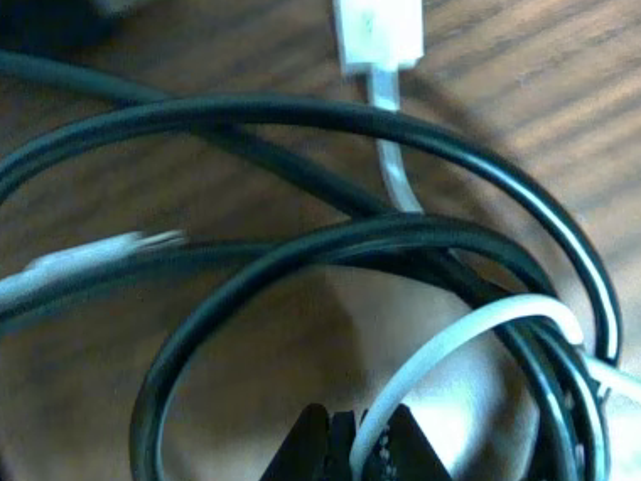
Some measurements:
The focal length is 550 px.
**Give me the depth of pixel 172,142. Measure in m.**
Roughly 0.101 meters from the viewpoint.

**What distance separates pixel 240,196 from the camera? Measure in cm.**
Depth: 10.3 centimeters.

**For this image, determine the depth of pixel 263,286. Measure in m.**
It's 0.100 meters away.

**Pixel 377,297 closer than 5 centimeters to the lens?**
No.

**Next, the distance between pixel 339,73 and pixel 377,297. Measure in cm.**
My estimate is 4.2 centimeters.

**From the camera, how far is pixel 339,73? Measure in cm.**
Approximately 10.0 centimeters.

